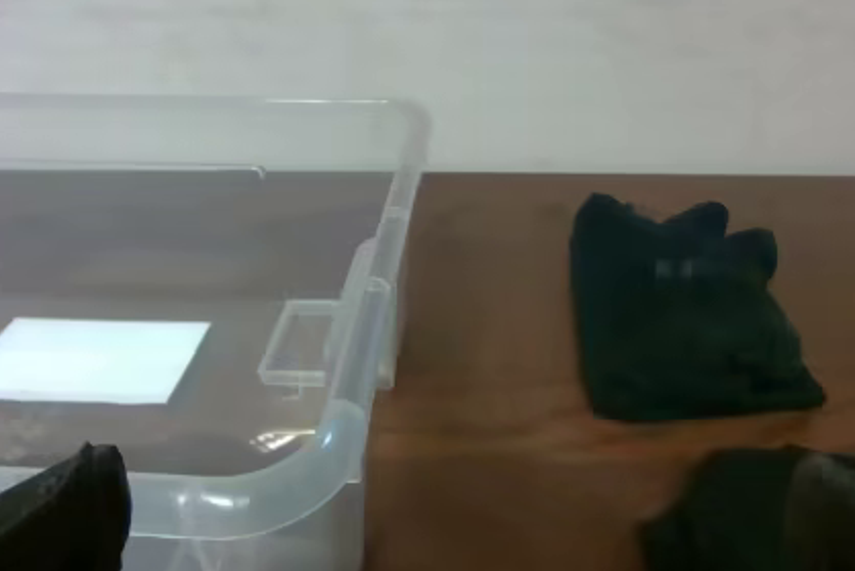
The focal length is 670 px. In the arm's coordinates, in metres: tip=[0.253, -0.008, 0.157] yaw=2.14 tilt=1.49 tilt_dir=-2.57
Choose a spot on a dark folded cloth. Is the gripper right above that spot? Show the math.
Dark folded cloth: pixel (688, 305)
Where the gripper would land: below the picture
Error right in the picture ≈ 0.124 m
Error up in the picture ≈ 0.248 m
Picture right, in the arm's axes = (cos(yaw), sin(yaw)) = (cos(2.14), sin(2.14)) = (-0.539, 0.842)
Picture up, in the arm's axes = (-sin(yaw), cos(yaw)) = (-0.842, -0.539)
Move = error right × picture right + error up × picture up = 0.124 × (-0.539, 0.842) + 0.248 × (-0.842, -0.539) = (-0.276, -0.029) m
New position = tip + move = (0.253, -0.008) + (-0.276, -0.029) = (-0.023, -0.037) m
Length of the move = √((-0.276)² + (-0.029)²) = 0.278 m
Lined up (within 0.02 m)? 0.278 ≥ 0.02, so no
